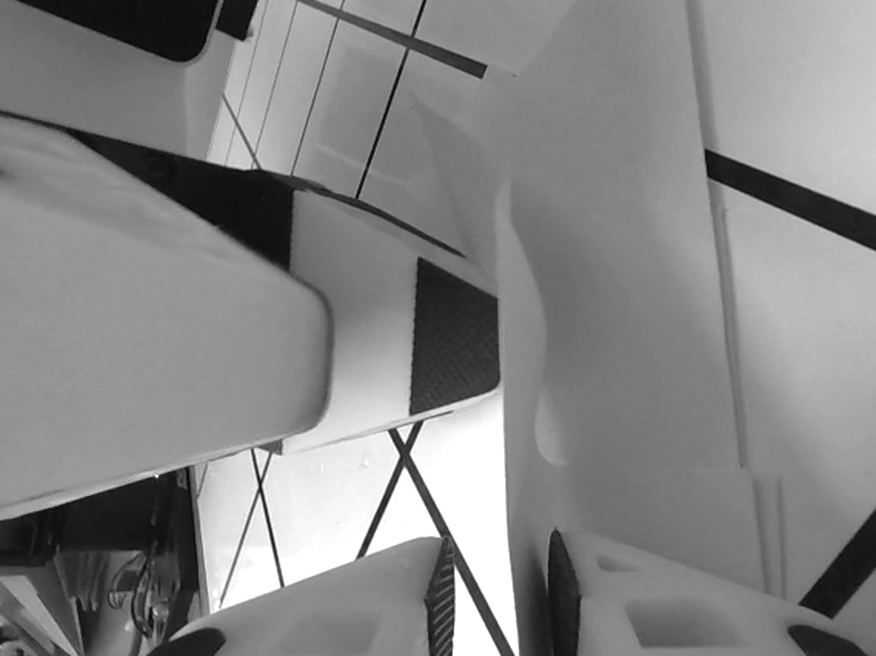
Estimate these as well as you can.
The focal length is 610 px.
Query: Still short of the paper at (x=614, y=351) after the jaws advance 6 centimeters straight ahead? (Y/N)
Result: N
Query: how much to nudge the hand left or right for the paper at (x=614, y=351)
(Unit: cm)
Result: 2.1 centimeters to the right
